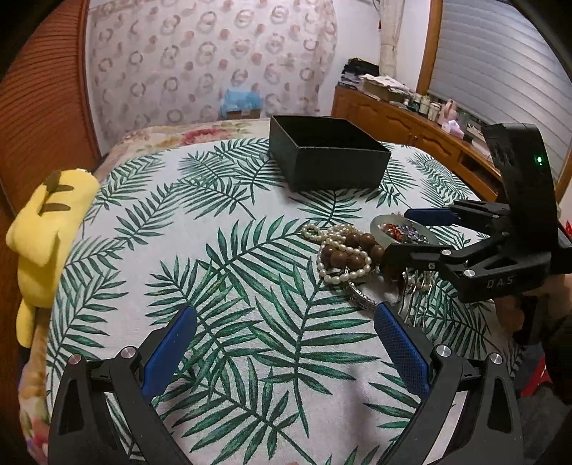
Q1. Of point column 223, row 228 and point column 228, row 149, which lies nearer to the camera? Answer in a sentence.
A1. Comparing point column 223, row 228 and point column 228, row 149, the smaller distance from the camera belongs to point column 223, row 228.

Q2. Can you estimate how far point column 320, row 417 is from point column 288, row 307 in meters? Answer in a sentence.
A2. Point column 288, row 307 and point column 320, row 417 are 0.081 meters apart.

Q3. how far point column 223, row 228 from point column 406, row 302
Answer in meters. Answer in a sentence.
A3. A string stretched from point column 223, row 228 to point column 406, row 302 would measure 0.176 meters.

Q4. Point column 185, row 298 and point column 191, row 129: distance in meters? Answer in a sentence.
A4. The segment joining point column 185, row 298 and point column 191, row 129 has a length of 1.302 meters.

Q5. Check which of point column 320, row 417 and point column 406, row 302 is farther from the camera. Answer in a sentence.
A5. Of point column 320, row 417 and point column 406, row 302, the one farther from the camera is point column 406, row 302.

